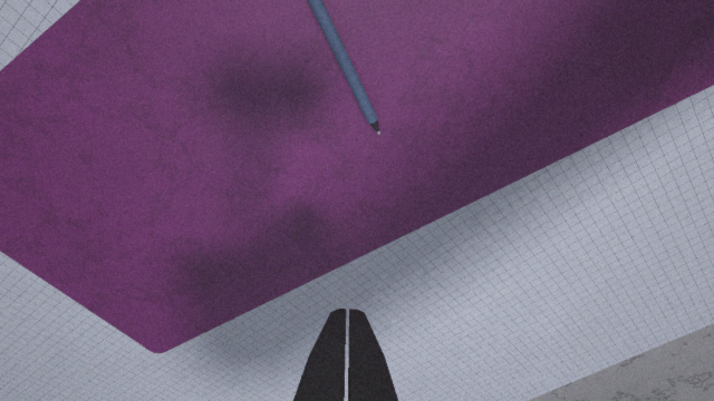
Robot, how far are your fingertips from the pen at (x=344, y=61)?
Roughly 15.5 cm
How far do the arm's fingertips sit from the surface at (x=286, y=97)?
Roughly 16.2 cm
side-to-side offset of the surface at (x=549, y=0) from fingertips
Right: 11.1 cm
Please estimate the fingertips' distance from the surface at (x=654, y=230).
Roughly 30.5 cm
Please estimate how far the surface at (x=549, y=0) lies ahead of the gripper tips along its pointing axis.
Roughly 15.8 cm
